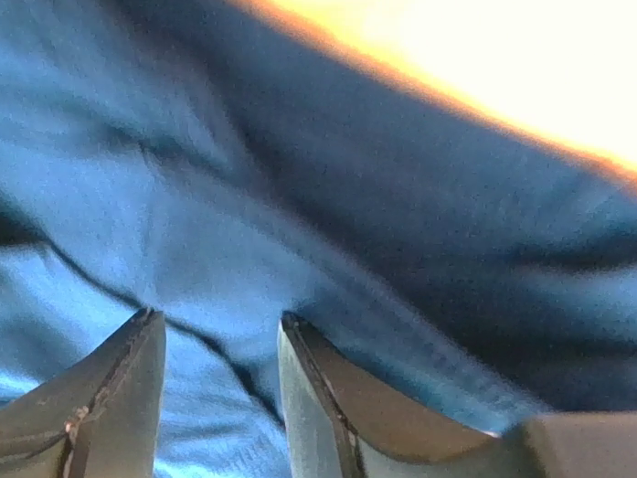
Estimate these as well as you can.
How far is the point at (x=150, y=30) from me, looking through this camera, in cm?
Somewhere near 11.0cm.
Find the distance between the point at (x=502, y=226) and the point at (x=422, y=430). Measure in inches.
Estimated: 2.5in.
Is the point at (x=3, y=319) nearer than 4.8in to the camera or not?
Nope.
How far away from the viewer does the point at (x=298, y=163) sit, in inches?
That's 4.9in.
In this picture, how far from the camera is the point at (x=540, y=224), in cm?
Somewhere near 12.6cm.
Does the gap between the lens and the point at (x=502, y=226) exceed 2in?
Yep.
